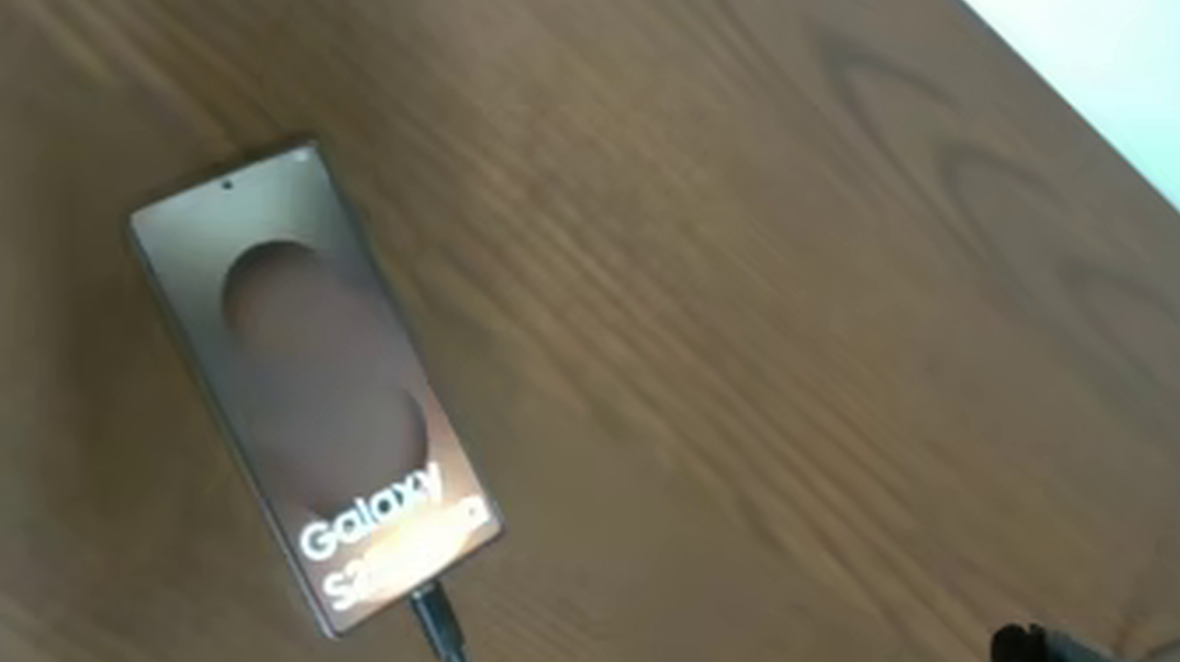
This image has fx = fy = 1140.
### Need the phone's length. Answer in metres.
~0.160 meters

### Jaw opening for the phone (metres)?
~0.073 meters

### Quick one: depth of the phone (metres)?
~0.401 meters

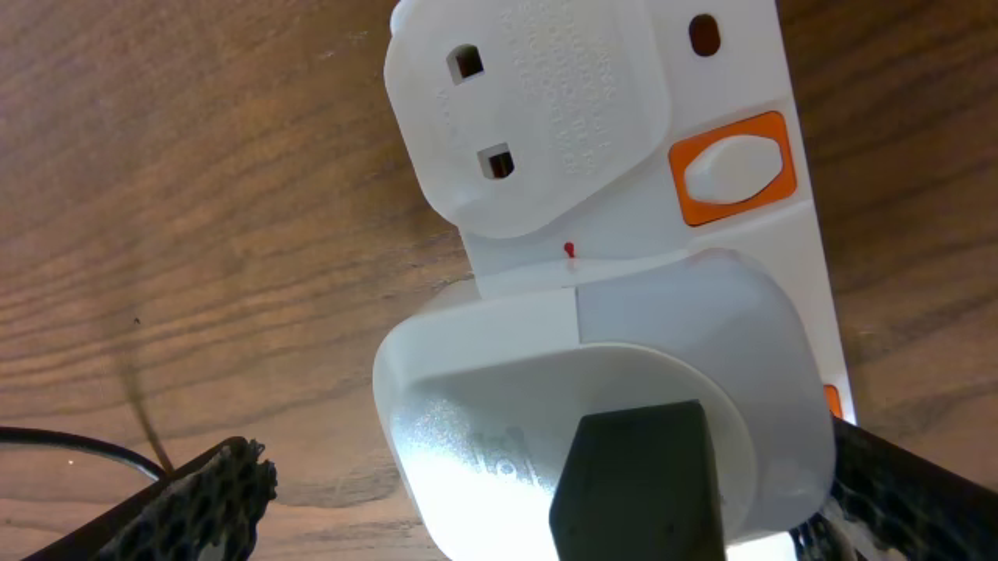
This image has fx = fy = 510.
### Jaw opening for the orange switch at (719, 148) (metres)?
~0.021 meters

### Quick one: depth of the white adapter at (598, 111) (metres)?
~0.088 meters

